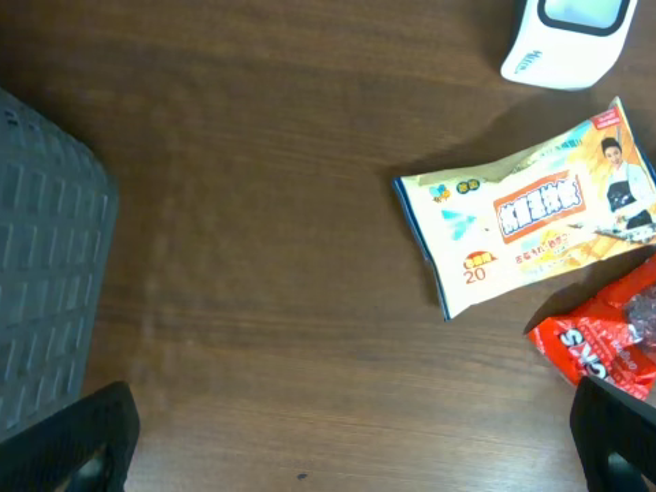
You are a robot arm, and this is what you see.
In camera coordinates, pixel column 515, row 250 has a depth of 386 millimetres.
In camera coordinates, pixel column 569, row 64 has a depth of 375 millimetres.
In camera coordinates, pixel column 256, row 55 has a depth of 433 millimetres.
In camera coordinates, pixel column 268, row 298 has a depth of 424 millimetres.
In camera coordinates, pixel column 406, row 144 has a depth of 424 millimetres.
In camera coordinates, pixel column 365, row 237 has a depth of 423 millimetres.
